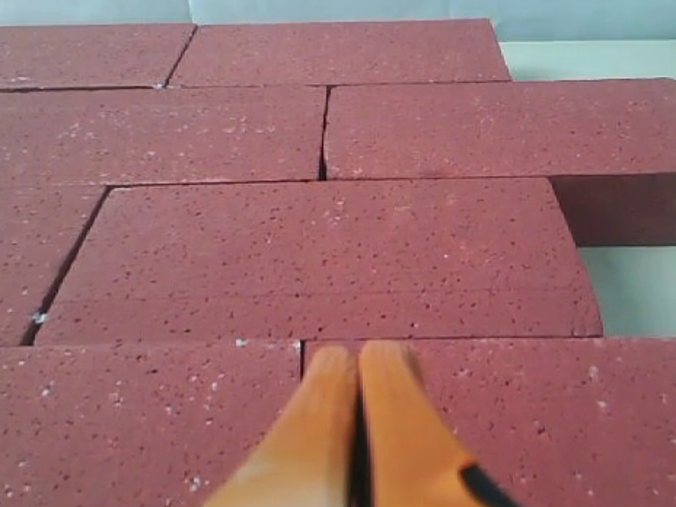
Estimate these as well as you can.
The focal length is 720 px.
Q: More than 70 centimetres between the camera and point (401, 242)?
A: no
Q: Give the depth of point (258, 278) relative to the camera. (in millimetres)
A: Maybe 330 millimetres.
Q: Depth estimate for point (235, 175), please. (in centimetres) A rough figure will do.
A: Roughly 40 centimetres.
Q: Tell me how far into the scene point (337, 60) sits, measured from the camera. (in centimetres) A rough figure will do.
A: Somewhere near 52 centimetres.
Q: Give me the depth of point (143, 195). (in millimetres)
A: Estimated at 386 millimetres.
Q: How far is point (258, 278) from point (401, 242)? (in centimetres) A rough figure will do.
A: That's roughly 7 centimetres.
